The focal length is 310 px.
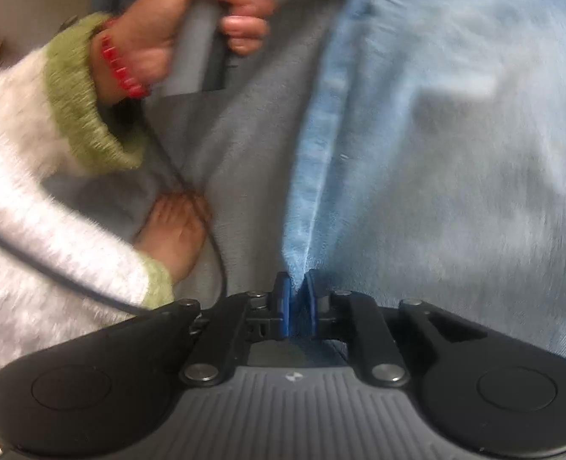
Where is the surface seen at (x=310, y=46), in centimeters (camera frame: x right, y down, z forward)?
(2.2, -14.6, 22.4)

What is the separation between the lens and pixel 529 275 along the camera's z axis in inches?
4.60

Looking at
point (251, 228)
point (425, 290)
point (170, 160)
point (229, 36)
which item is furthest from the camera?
point (170, 160)

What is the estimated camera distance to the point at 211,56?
0.176m

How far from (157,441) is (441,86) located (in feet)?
0.658

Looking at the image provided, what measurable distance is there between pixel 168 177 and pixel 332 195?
187mm

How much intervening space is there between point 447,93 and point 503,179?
61 millimetres

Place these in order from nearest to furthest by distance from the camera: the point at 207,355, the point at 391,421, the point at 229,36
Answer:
the point at 391,421, the point at 207,355, the point at 229,36

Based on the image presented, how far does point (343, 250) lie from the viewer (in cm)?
16.6

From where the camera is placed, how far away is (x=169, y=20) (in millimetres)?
158

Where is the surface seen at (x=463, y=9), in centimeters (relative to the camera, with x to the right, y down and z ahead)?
(12.9, -15.5, 15.9)

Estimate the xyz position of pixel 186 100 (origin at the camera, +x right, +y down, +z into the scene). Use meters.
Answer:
(-0.101, -0.132, 0.299)

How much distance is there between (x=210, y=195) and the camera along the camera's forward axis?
0.822ft

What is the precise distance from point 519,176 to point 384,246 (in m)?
0.081

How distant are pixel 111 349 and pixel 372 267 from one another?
0.417 ft

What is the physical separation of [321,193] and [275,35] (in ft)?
0.588

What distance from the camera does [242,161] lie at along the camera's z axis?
233mm

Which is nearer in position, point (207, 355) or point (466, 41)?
point (207, 355)

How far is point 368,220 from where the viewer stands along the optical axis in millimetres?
164

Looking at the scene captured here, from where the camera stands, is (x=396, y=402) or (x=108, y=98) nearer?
(x=396, y=402)

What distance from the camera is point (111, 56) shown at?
0.555 ft

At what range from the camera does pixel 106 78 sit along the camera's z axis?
0.180 m
